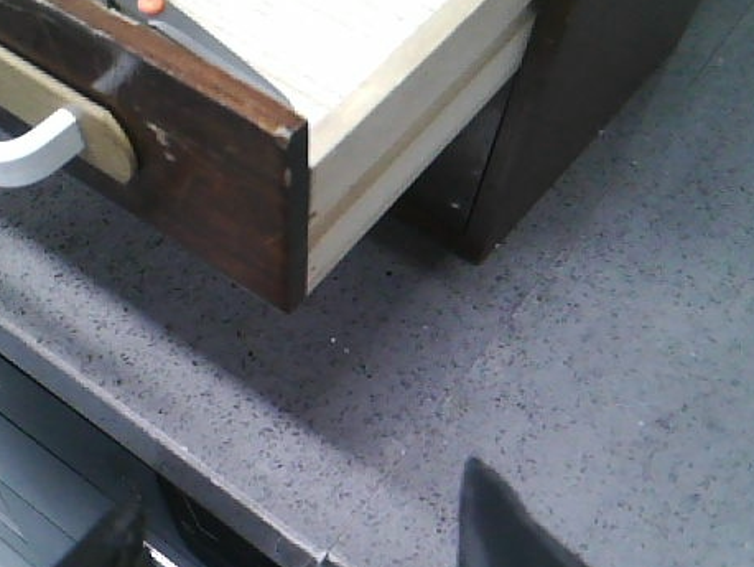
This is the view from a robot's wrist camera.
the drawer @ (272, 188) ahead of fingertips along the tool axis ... 110 mm.
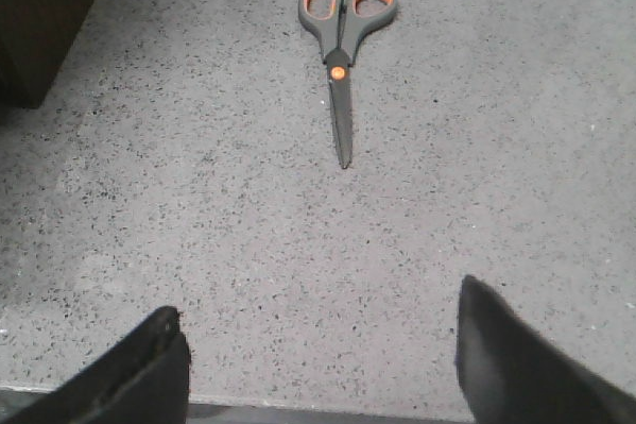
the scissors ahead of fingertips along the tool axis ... 326 mm.
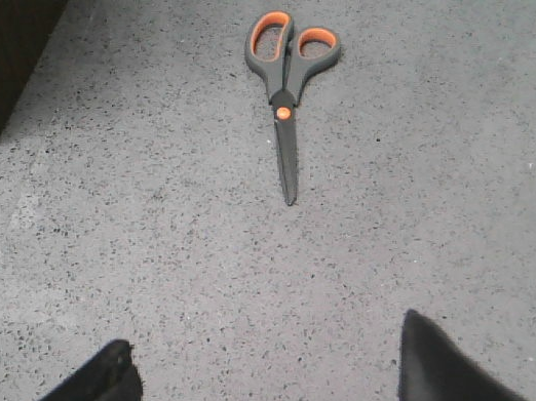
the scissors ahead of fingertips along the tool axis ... 325 mm.
